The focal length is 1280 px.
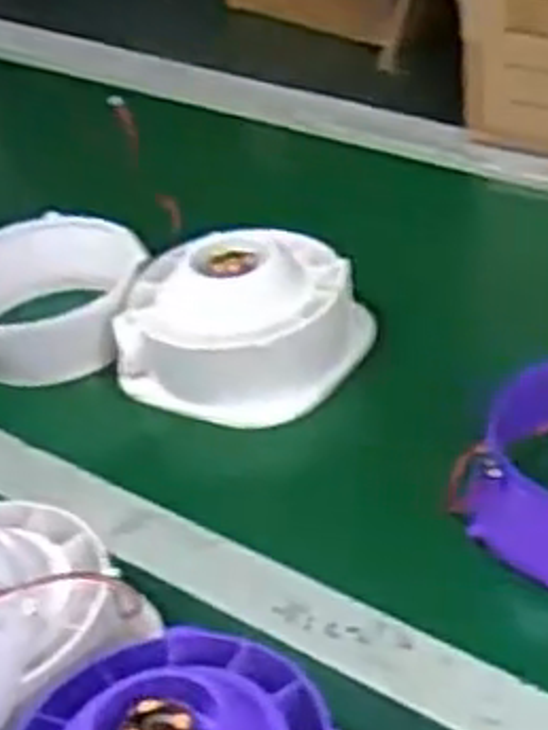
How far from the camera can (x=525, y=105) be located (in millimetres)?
920

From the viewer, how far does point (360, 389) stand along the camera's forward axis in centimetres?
103.7

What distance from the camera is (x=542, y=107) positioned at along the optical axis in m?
0.914

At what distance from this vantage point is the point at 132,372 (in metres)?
0.785

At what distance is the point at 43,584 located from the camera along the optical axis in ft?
1.835

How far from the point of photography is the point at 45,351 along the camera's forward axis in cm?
79.4

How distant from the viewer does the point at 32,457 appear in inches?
28.70

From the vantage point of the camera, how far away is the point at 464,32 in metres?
0.934

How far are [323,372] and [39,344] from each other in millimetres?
173

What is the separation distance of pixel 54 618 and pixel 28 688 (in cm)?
3.7

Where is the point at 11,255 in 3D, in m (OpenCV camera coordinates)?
(-0.166, -0.067, 0.842)

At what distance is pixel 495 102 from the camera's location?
3.074 feet

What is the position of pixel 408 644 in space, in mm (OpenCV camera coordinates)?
(62, 129, 578)

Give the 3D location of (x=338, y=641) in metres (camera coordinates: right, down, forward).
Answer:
(0.030, 0.130, 0.587)
